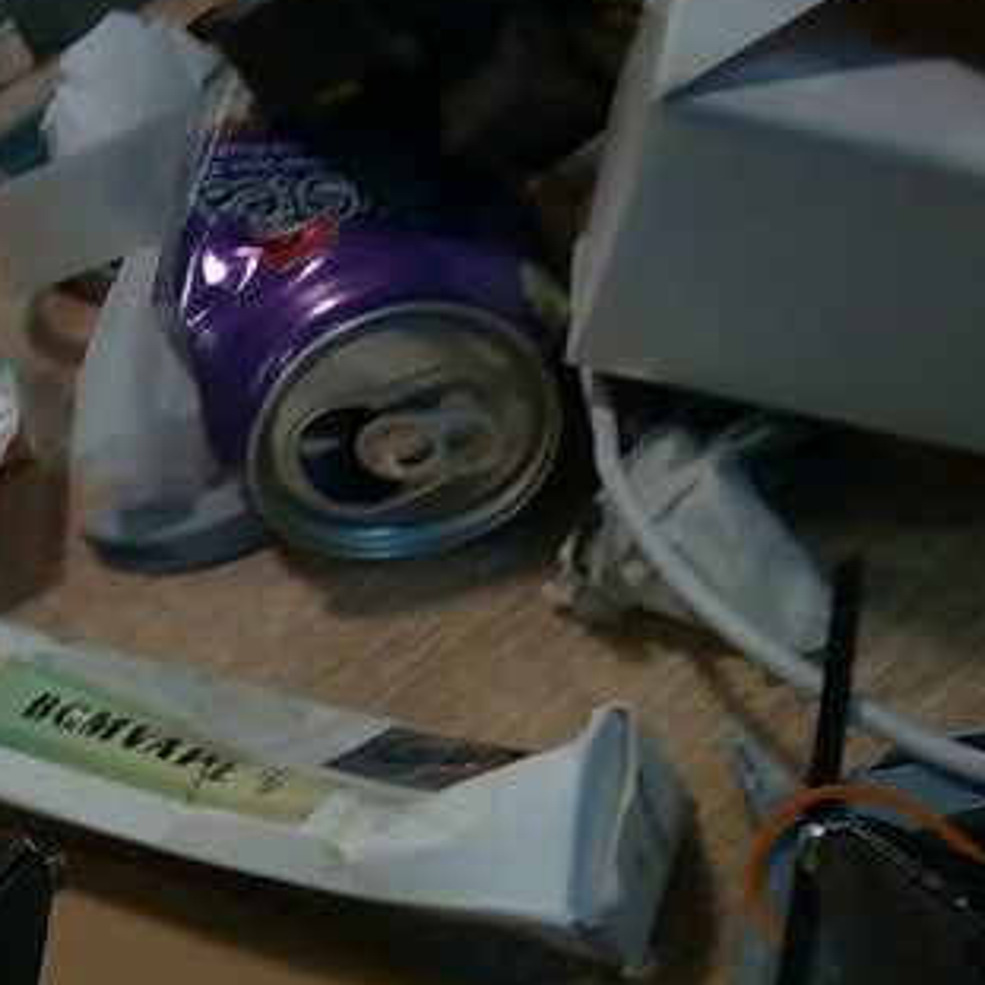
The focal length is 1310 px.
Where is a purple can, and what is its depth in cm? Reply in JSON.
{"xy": [362, 299], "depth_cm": 20.3}
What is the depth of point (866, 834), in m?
0.098
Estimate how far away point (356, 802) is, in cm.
16.1
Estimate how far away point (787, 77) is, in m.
0.154
